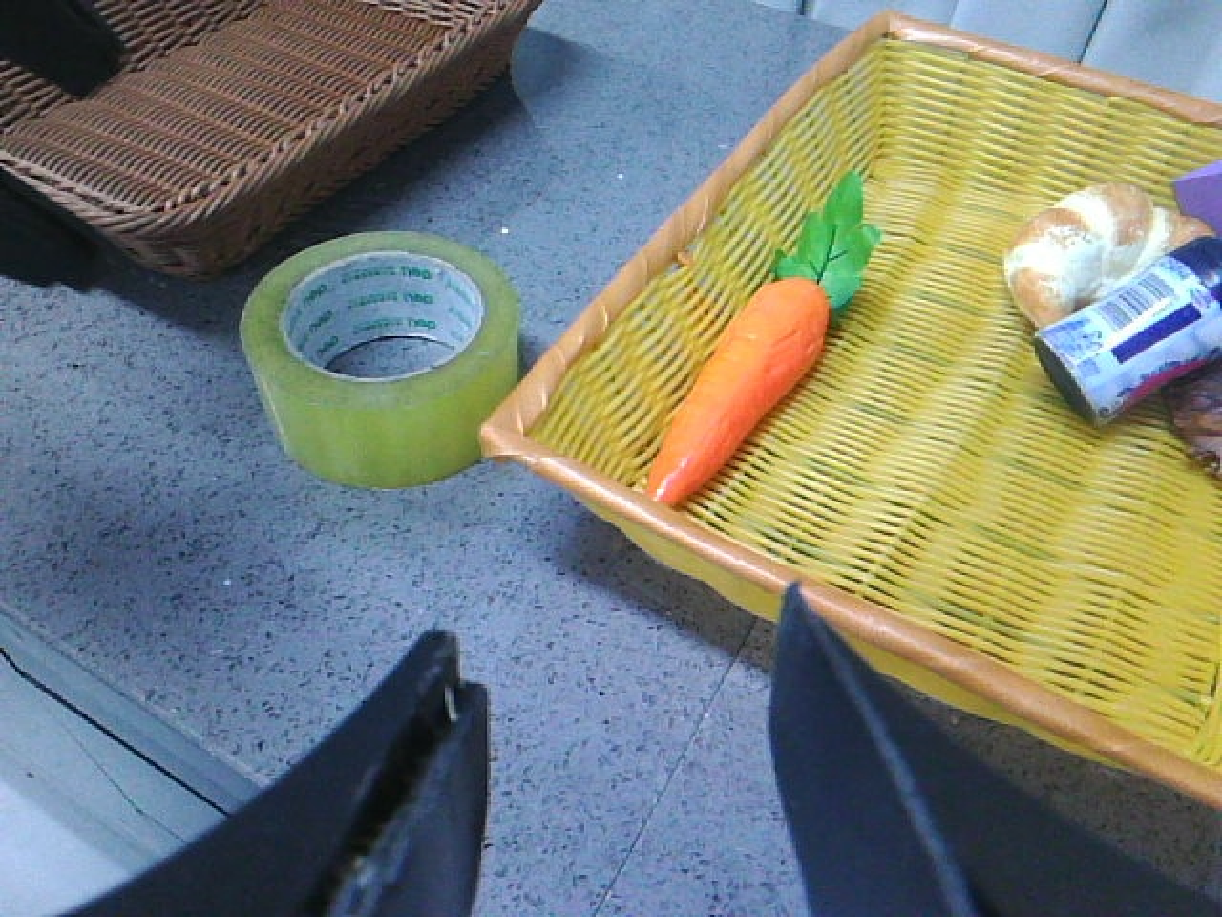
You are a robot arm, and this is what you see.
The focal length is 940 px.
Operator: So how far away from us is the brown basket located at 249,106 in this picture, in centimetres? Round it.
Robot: 56 cm
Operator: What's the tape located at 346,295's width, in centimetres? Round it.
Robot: 10 cm
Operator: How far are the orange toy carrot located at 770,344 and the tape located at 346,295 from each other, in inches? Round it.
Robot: 7 in
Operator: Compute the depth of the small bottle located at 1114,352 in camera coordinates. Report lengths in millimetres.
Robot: 385 mm
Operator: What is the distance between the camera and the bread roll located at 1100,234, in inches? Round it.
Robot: 17 in
